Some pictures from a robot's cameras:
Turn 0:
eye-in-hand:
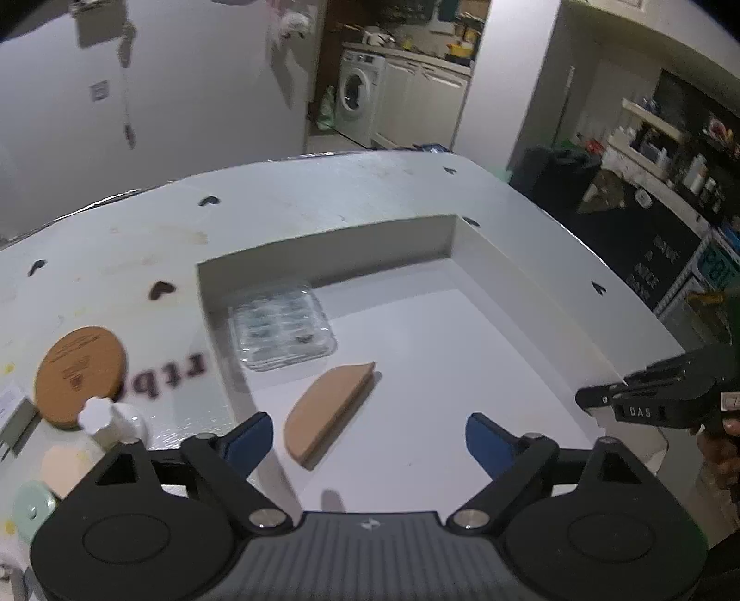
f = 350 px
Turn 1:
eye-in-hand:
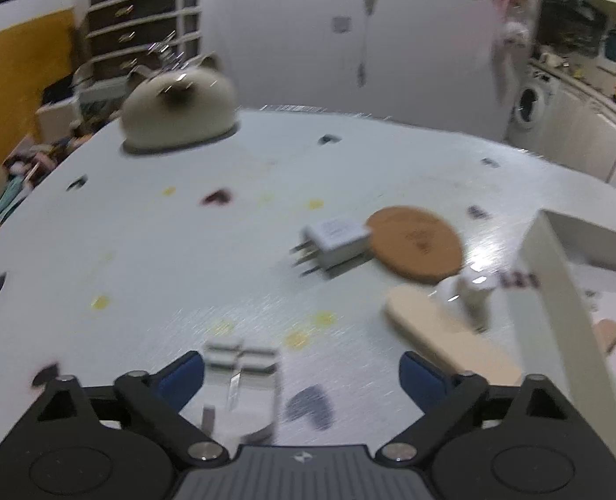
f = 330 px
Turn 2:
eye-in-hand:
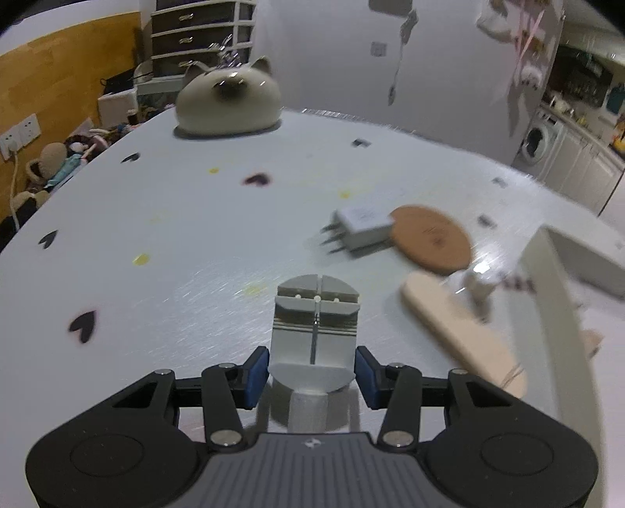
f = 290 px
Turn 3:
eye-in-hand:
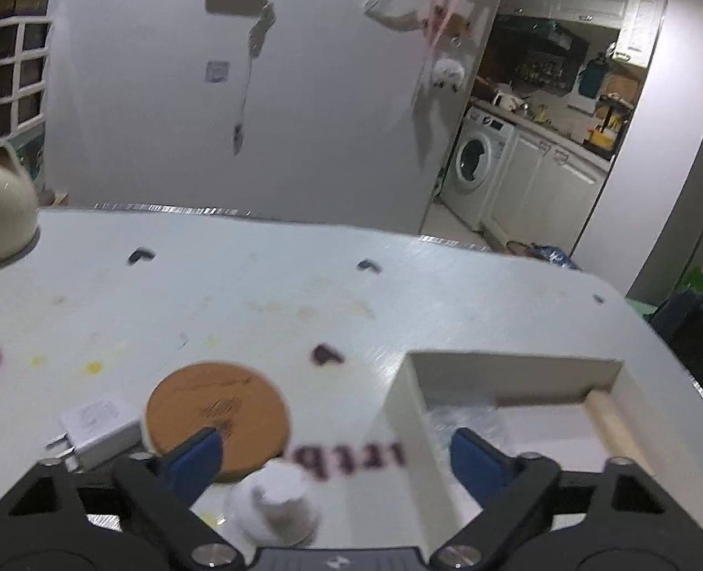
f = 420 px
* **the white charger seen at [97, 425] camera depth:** 0.204 m
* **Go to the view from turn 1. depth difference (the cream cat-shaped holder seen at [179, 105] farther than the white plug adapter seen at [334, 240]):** 0.122 m
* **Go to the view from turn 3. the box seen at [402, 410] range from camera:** 0.279 m
